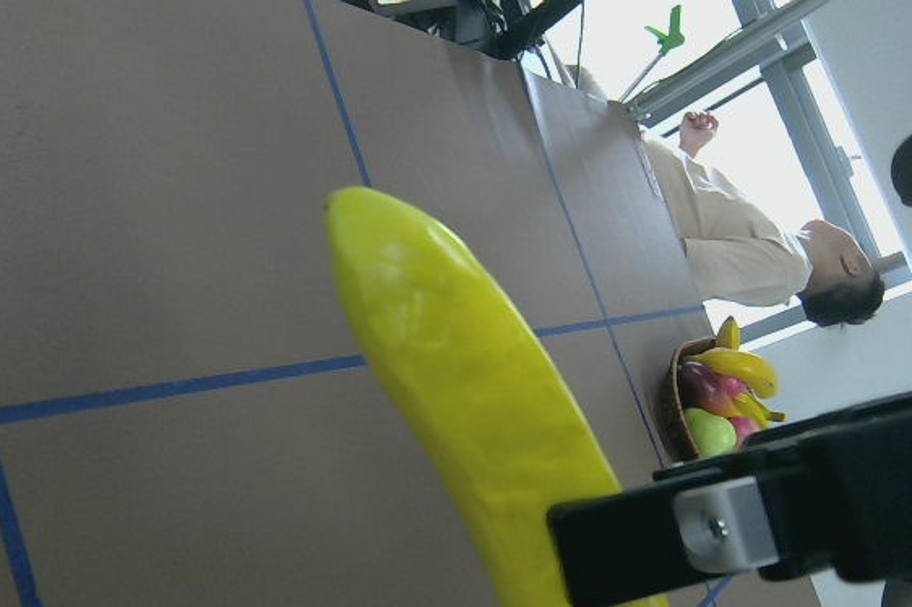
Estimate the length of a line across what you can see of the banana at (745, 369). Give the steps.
Actual size ~ 12.2 cm
Opposite edges: (707, 350), (777, 385)
Size in the image = sqrt((777 - 707)**2 + (385 - 350)**2) = 78 px
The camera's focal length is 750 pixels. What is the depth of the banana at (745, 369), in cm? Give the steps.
Distance = focal length * actual size / size in the image = 750 * 12.2 / 78 = 117.3 cm
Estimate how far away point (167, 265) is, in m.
0.542
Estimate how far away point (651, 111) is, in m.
1.384
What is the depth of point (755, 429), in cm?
112.8
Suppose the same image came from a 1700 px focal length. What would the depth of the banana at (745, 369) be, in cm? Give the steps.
Distance = focal length * actual size / size in the image = 1700 * 12.2 / 78 = 265.9 cm
